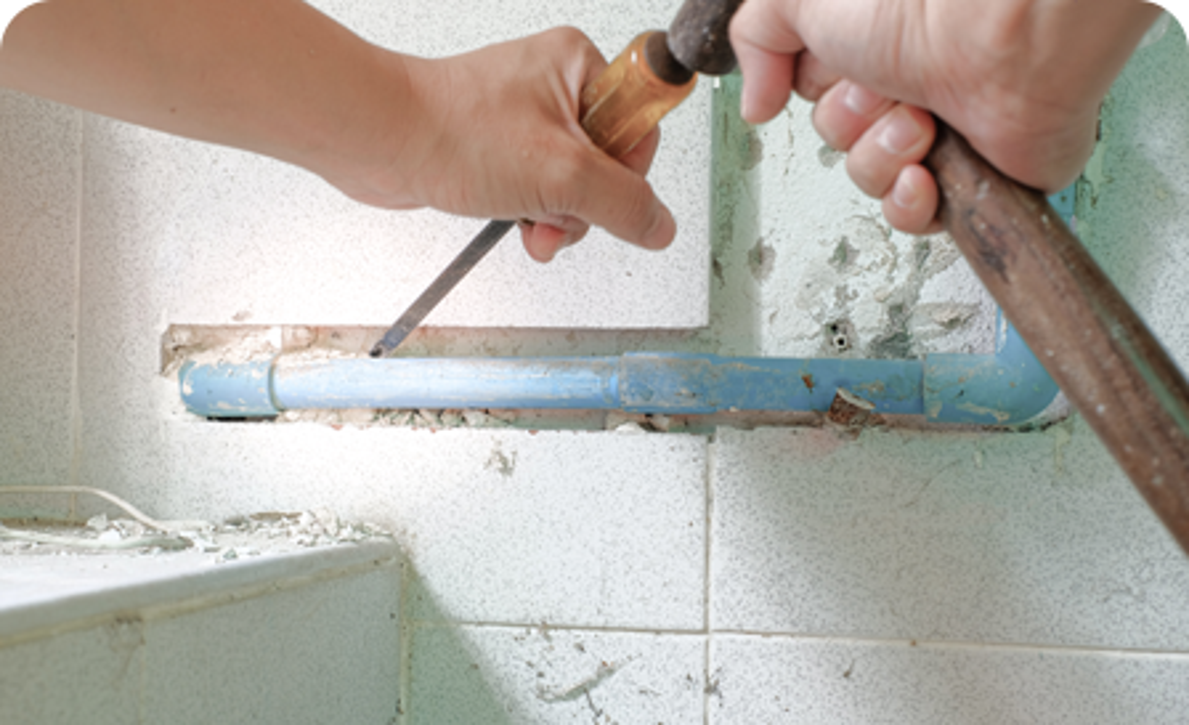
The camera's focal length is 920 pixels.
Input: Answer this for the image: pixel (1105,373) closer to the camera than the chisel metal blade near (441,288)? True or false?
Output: true
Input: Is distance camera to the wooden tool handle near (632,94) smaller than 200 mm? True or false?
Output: false
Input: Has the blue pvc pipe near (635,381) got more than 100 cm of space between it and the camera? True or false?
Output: false
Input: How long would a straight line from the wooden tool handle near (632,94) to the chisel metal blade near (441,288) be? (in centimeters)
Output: about 13.4 cm
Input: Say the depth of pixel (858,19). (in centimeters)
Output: about 24.7 cm
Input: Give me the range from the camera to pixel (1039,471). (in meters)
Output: about 0.406 m
